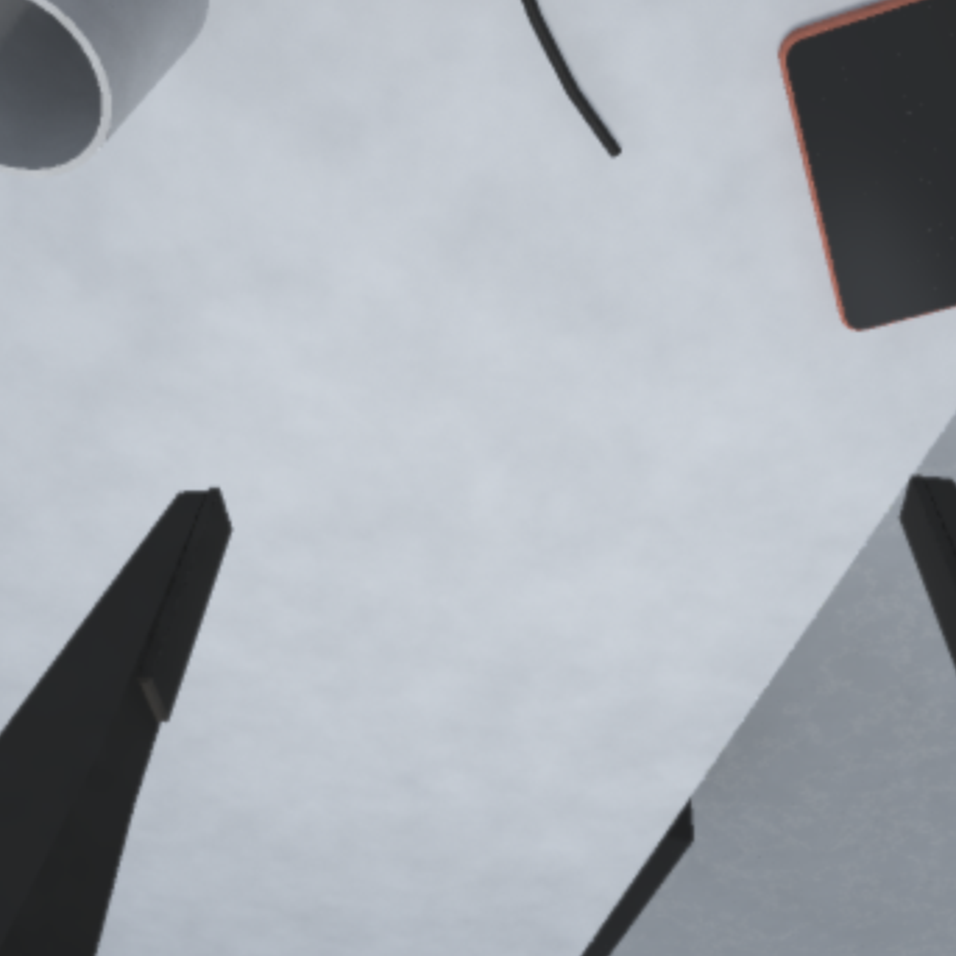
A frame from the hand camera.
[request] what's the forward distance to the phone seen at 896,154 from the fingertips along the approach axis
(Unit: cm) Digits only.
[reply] 28.0
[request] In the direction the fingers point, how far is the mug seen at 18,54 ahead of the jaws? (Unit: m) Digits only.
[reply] 0.257
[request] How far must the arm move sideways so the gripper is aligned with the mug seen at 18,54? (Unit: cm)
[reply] 20.0 left
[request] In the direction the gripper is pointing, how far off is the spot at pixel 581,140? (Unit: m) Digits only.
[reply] 0.293
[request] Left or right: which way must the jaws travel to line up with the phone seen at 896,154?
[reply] right
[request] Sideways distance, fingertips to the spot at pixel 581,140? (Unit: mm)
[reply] 11 right
